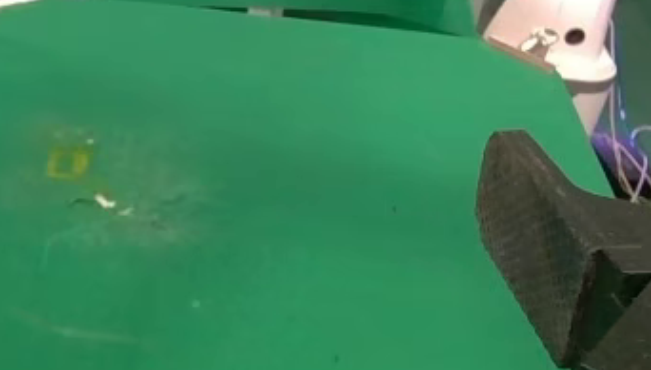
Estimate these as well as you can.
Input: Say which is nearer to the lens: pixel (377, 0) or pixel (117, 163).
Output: Pixel (117, 163).
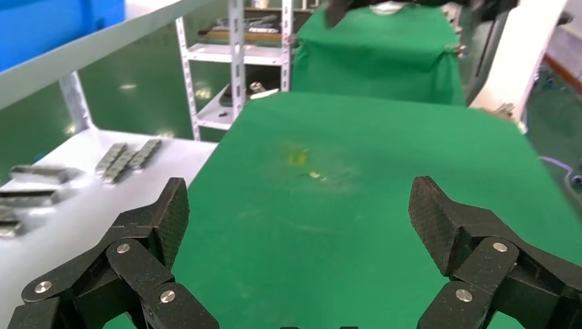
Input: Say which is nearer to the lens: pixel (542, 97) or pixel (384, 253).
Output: Pixel (384, 253).
